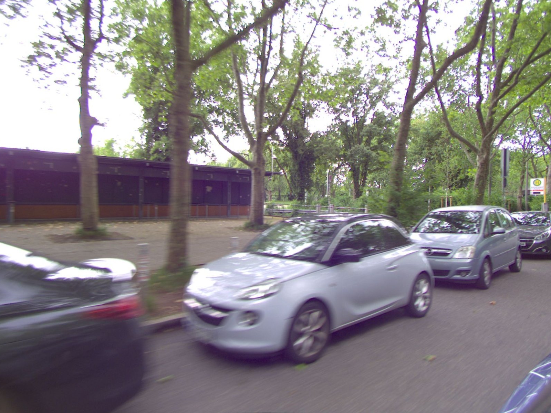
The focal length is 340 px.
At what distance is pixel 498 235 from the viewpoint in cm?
722

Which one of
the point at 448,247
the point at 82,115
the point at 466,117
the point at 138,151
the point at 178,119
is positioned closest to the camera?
the point at 178,119

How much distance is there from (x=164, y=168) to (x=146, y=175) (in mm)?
1166

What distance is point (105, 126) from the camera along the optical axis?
11350mm

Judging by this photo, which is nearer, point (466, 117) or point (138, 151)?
point (138, 151)

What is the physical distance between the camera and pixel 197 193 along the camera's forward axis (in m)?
23.2

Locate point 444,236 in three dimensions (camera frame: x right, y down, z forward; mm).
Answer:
(3394, 586, 6977)

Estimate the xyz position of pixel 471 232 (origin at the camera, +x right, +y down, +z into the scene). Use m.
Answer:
(3.87, 0.50, 6.87)

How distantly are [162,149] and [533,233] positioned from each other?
2313 centimetres

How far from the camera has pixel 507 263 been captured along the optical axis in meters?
7.59

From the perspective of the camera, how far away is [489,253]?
6.68 meters

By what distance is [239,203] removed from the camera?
22.2 m

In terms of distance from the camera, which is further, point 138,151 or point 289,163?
point 289,163

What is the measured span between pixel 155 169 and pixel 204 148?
11974 mm

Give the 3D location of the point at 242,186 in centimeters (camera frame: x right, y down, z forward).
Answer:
(-251, -144, 2565)

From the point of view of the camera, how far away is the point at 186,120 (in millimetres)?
5790

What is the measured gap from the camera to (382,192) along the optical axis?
1077 centimetres

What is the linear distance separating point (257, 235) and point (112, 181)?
17388 millimetres

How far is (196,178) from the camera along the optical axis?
21.6 meters

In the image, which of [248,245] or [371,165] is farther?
[371,165]

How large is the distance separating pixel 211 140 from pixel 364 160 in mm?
16943

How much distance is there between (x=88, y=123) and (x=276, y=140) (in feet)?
87.5

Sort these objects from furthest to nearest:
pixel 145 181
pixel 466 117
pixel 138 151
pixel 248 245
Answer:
pixel 466 117 → pixel 138 151 → pixel 145 181 → pixel 248 245
